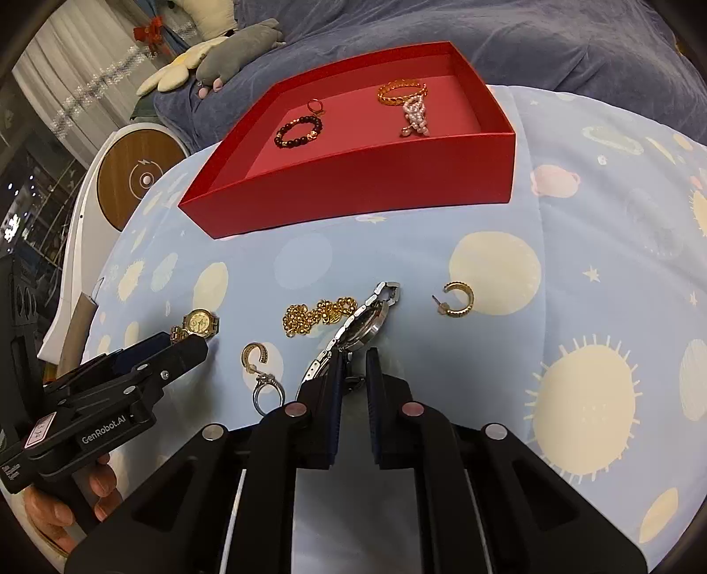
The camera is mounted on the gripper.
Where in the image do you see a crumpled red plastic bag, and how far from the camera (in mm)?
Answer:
I don't see a crumpled red plastic bag.
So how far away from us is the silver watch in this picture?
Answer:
128 mm
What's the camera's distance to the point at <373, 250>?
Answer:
157 mm
